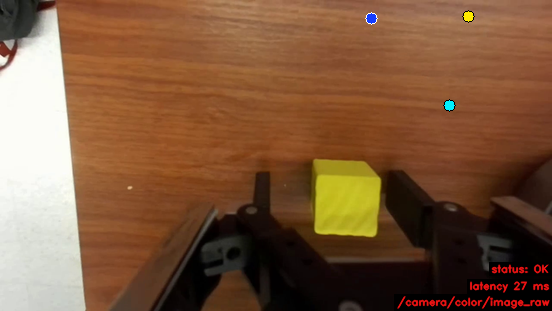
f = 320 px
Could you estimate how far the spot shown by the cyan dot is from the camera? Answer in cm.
16.6 centimeters

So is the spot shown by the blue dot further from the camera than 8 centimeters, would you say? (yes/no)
yes

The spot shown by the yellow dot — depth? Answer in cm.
15.5 centimeters

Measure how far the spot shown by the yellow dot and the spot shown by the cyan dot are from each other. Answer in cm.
4.4 centimeters

